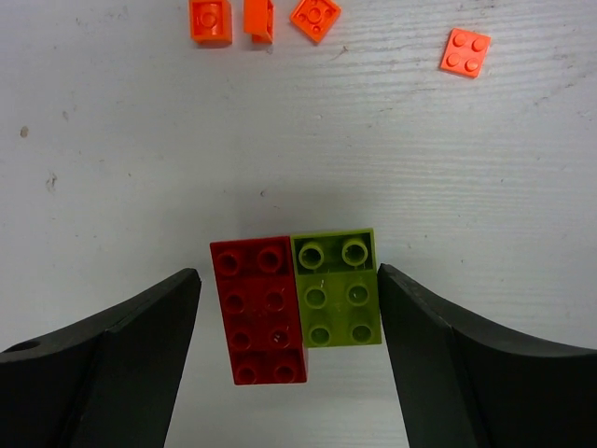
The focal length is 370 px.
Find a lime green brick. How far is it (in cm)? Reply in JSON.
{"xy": [334, 263], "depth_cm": 14.0}
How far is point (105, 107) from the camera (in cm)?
17.4
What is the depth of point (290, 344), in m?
0.146
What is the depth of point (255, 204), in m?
0.178
